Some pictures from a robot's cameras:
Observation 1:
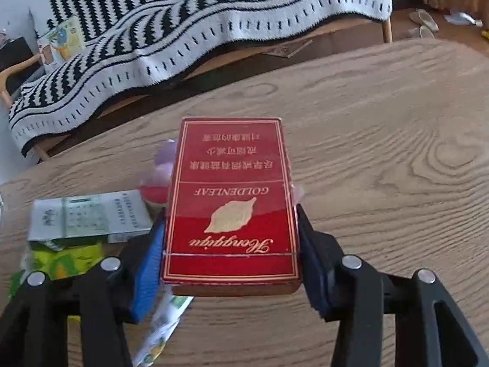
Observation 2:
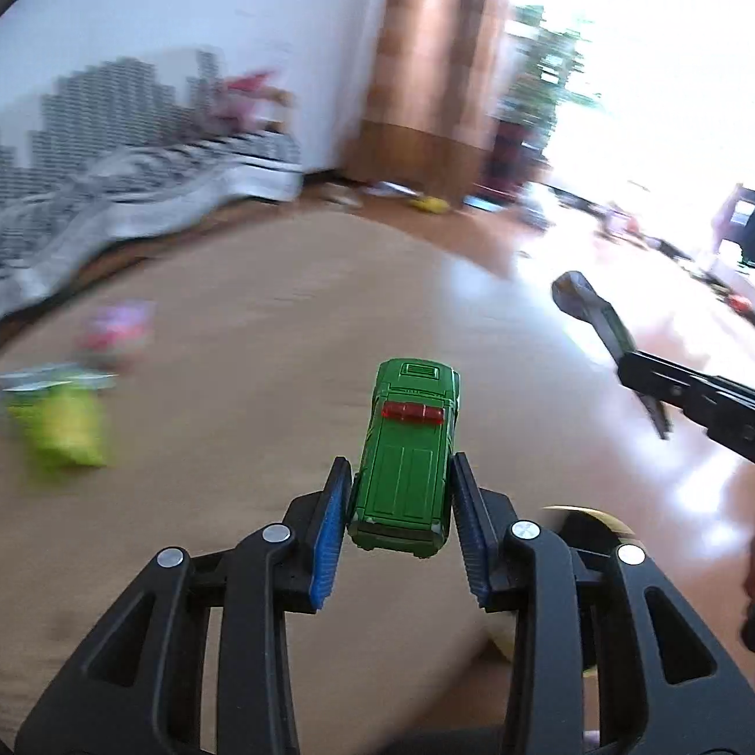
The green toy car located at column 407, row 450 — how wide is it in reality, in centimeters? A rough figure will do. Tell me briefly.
Somewhere near 3 cm.
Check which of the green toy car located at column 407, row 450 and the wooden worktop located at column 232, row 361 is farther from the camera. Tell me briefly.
That's the wooden worktop.
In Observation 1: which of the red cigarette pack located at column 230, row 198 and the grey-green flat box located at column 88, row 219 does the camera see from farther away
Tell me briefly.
I think the grey-green flat box.
